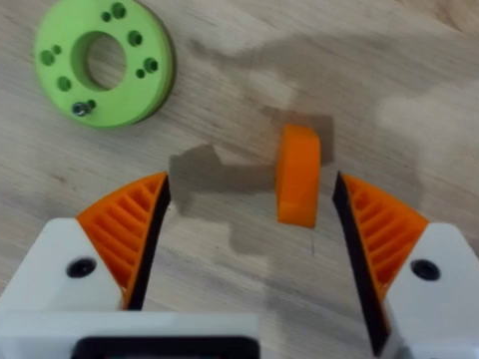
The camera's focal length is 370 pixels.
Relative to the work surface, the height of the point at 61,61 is 0.8 inches.
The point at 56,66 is 0.8 inches above the work surface.
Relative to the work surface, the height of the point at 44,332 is 7.8 inches.
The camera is 10.5 inches above the work surface.
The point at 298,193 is 3.4 inches above the work surface.
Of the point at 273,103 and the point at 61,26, the point at 61,26 is higher.
